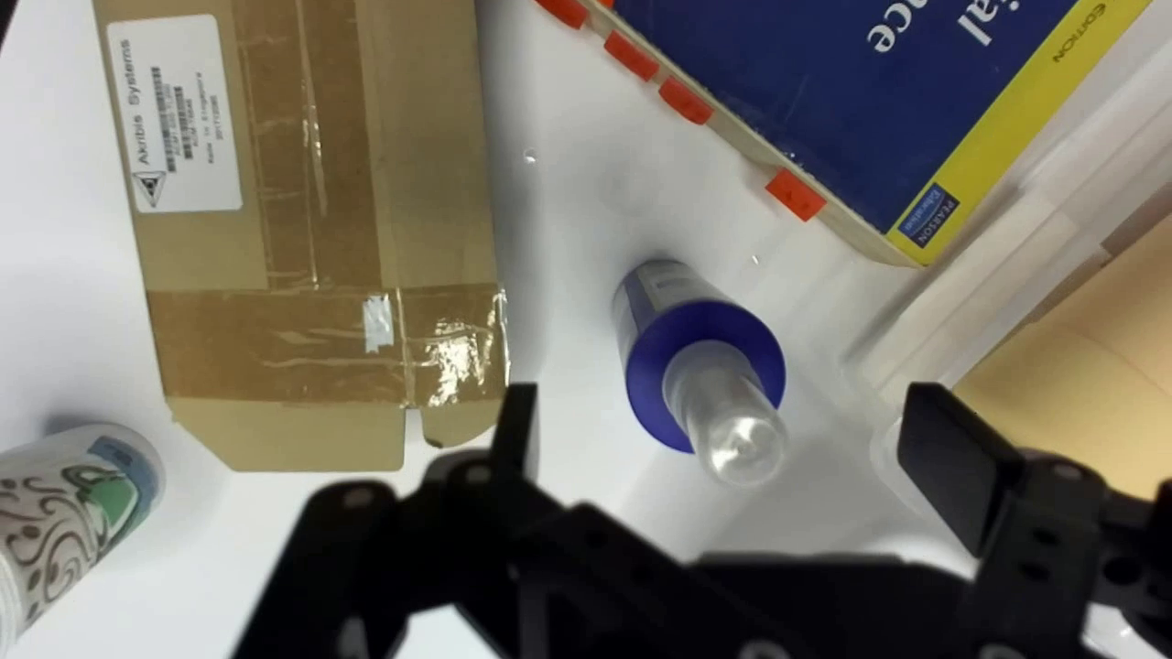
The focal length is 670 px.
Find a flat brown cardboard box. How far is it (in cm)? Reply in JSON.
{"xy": [320, 229], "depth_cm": 27.5}
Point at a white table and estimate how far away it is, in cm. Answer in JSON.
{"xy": [577, 365], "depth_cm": 35.3}
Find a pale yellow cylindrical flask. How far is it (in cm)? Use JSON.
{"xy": [1099, 358], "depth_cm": 28.6}
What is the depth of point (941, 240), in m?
0.298
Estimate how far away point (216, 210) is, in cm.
27.9
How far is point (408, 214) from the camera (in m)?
0.273
